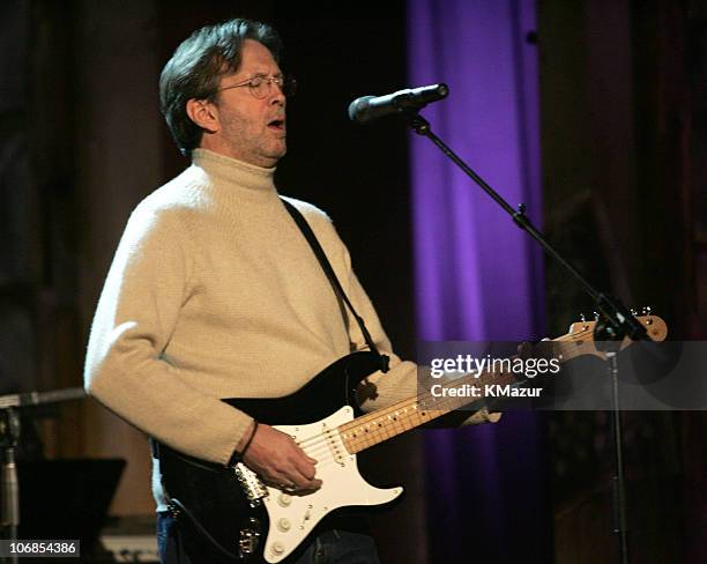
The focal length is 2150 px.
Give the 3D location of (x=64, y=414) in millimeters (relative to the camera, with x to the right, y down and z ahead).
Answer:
(-1199, 548, 8898)

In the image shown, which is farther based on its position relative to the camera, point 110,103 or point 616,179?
point 110,103

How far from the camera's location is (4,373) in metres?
8.91

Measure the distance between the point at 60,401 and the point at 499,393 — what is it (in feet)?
13.3

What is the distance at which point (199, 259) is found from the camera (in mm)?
4707

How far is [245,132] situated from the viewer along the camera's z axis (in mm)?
5098

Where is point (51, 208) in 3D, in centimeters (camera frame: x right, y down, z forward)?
(-126, -31, 895)

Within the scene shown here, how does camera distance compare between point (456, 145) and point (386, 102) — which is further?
point (456, 145)

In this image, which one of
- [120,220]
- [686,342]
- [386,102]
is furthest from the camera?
[120,220]

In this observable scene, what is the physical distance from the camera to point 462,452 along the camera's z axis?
7.50 m

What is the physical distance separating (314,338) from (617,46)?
254cm

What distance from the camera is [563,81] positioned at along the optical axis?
7.21 m

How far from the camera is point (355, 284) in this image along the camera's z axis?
5.42 m

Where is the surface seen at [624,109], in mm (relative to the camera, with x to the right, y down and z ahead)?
(882, -563, 6996)

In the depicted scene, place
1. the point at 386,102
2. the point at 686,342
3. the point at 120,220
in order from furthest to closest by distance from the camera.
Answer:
the point at 120,220, the point at 686,342, the point at 386,102

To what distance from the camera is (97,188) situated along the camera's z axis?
898cm

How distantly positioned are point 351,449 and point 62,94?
456 cm

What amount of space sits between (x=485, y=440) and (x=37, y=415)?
2.02m

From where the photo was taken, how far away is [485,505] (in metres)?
7.44

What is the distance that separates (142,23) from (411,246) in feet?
5.87

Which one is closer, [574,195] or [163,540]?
[163,540]

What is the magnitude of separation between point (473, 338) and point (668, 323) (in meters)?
0.97

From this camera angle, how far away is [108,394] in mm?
4406
